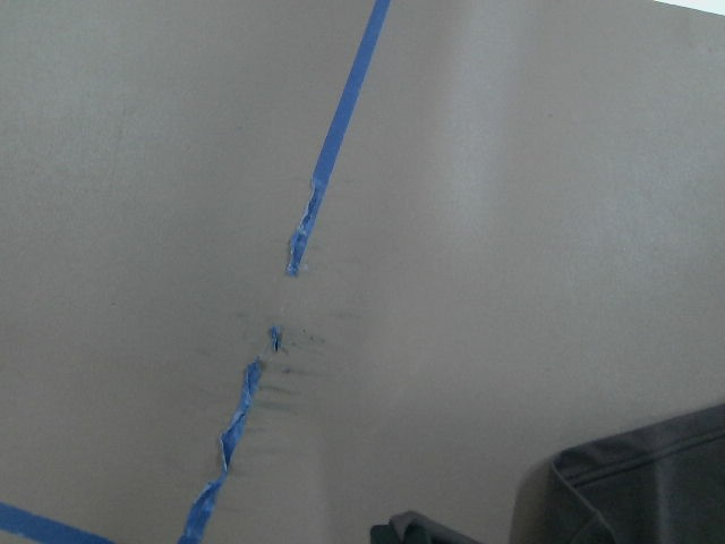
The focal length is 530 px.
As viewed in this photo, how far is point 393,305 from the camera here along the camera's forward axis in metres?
0.275

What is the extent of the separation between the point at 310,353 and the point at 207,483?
0.076 metres

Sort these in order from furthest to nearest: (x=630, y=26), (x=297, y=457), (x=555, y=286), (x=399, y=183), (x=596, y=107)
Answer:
(x=630, y=26) > (x=596, y=107) > (x=399, y=183) > (x=555, y=286) > (x=297, y=457)

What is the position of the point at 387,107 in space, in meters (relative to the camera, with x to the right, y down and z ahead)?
(0.015, -0.103, 0.323)

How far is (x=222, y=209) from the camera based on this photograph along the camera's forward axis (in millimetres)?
295

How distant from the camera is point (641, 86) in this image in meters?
0.332

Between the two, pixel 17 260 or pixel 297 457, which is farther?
pixel 17 260

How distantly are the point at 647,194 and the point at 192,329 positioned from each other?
26.4 centimetres

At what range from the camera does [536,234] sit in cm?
29.2

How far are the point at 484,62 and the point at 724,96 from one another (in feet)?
0.499

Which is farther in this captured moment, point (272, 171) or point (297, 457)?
point (272, 171)

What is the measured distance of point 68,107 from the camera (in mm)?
320

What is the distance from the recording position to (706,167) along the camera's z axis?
1.019 feet

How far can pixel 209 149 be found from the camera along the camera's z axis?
310 mm

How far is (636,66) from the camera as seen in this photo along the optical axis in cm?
33.9

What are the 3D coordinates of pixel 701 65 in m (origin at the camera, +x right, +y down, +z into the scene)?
(0.220, -0.136, 0.340)

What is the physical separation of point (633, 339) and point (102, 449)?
0.876ft

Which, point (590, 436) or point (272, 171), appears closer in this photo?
point (590, 436)

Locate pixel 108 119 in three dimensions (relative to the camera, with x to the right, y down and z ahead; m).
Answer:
(-0.153, -0.094, 0.317)

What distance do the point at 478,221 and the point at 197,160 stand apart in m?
0.166

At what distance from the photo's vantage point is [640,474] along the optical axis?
24.5 centimetres

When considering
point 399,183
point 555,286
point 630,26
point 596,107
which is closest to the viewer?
point 555,286

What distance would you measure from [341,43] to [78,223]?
0.639 feet
